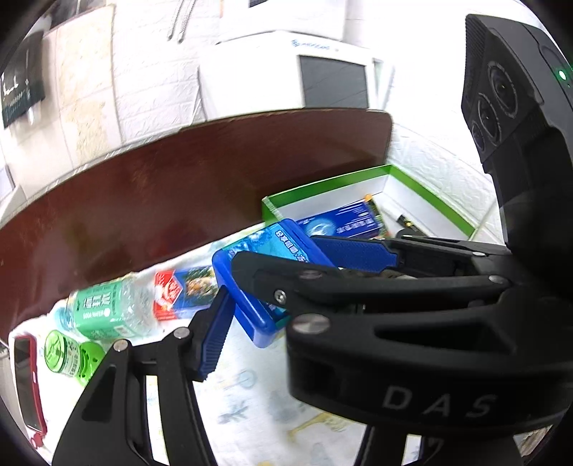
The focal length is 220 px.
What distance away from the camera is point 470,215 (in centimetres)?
30.1

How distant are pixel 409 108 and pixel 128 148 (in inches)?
17.57

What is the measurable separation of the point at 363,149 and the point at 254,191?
0.677 feet

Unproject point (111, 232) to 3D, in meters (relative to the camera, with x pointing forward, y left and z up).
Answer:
(0.180, 0.189, 0.002)

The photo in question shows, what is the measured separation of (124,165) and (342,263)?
20.3cm

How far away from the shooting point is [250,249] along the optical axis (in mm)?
118

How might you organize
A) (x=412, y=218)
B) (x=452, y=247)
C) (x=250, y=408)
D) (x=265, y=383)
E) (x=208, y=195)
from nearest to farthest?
(x=452, y=247) < (x=250, y=408) < (x=265, y=383) < (x=208, y=195) < (x=412, y=218)

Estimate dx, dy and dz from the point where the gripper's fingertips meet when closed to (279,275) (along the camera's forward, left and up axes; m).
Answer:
(-0.057, 0.003, 0.021)

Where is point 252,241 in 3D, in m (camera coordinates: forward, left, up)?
(0.121, 0.019, -0.004)

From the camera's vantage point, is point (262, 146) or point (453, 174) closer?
point (262, 146)

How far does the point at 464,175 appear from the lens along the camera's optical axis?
287 millimetres

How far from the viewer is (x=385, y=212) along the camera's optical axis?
1.234 ft

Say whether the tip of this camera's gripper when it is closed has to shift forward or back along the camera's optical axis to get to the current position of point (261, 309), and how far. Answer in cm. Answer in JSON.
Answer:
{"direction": "back", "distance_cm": 3.5}

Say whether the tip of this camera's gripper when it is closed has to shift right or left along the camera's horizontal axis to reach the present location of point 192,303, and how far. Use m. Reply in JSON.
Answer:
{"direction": "left", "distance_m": 0.103}

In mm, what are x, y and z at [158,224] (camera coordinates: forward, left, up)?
(213, 144, 11)

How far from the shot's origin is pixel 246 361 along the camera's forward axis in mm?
192

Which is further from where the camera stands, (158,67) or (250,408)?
(158,67)

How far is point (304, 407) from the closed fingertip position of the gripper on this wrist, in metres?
0.134

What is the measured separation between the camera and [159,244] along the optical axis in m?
0.228

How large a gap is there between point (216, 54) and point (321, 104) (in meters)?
0.300

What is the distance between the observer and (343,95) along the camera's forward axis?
0.305 meters

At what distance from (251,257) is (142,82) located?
0.706 m

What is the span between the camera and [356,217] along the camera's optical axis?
0.294 meters

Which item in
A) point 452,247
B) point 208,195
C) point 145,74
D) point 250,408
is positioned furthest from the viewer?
point 145,74

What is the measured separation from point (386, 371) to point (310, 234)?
26.5 cm

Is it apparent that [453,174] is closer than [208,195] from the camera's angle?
No

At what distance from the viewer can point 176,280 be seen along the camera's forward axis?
232mm
